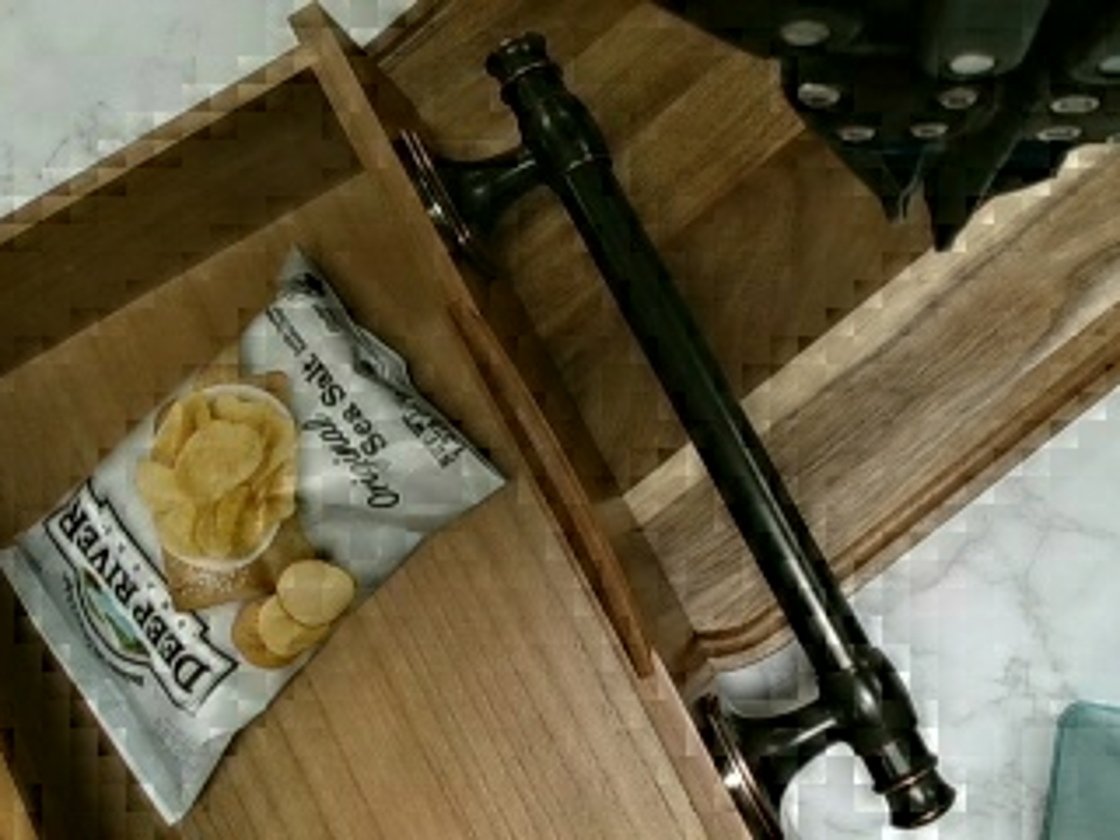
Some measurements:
[request] Actual length of the crinkly chip bag at pixel column 271, row 495, please. Round it. Reply in plain English.
[reply] 0.18m, roughly.
[request] Distance, the crinkly chip bag at pixel column 271, row 495 to the long dark metal bar handle at pixel column 862, row 691? Round it. Reply in plain English.
[reply] Best guess: 0.22m.
[request] Does the crinkly chip bag at pixel column 271, row 495 surpass 0.17m in width?
[reply] No
[request] What distance separates the long dark metal bar handle at pixel column 862, row 691 from the camera? Round it. Reply in plain English.
[reply] Roughly 0.36m.
